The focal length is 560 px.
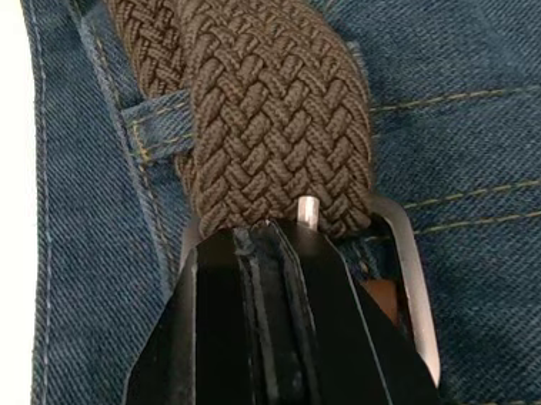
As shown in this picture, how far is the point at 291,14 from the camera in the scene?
10.9 cm

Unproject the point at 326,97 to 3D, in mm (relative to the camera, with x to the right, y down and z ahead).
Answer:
(10, -18, 99)

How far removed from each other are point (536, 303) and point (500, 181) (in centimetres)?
2.3

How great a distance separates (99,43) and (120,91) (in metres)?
0.02

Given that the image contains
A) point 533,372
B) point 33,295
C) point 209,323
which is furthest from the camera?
point 33,295

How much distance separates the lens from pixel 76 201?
12.3 centimetres

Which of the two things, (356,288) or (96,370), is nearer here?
(356,288)

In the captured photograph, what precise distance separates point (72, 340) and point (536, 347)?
0.265 ft

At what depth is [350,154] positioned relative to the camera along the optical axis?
0.10 metres

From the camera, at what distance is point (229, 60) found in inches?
4.00

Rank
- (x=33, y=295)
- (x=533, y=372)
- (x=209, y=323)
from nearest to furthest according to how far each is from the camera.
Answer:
(x=209, y=323) < (x=533, y=372) < (x=33, y=295)

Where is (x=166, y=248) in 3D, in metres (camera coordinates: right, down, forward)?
(-0.021, 0.009, 0.112)

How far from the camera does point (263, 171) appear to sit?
0.315 ft

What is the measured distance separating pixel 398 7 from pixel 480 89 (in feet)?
0.09

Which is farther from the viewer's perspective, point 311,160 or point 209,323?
point 311,160

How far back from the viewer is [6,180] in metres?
0.15

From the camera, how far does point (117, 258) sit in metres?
0.11

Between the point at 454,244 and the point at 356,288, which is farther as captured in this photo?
the point at 454,244

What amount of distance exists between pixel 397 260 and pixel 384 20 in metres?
0.06

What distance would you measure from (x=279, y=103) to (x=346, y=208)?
0.02m

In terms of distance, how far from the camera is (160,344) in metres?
0.07

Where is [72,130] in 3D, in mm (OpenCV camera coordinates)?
(-49, -18, 135)

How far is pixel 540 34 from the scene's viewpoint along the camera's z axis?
0.394 ft
